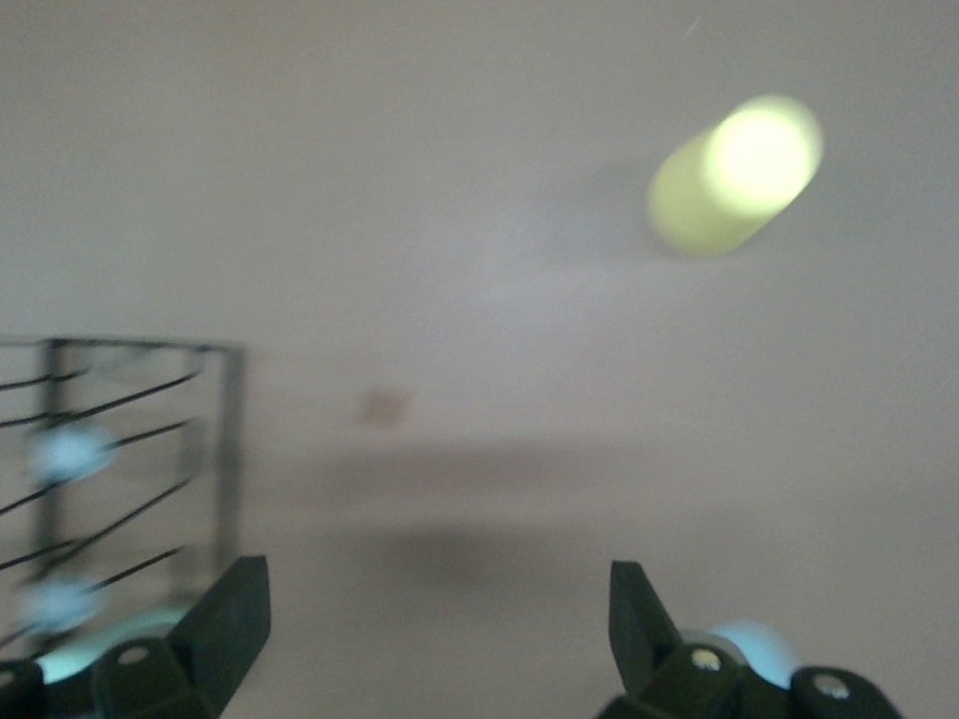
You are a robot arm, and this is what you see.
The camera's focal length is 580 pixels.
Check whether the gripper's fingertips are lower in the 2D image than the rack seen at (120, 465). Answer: yes
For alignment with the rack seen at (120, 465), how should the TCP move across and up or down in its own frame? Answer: 23.9 cm left; 3.9 cm down
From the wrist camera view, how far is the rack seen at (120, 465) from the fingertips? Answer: 33.8 cm
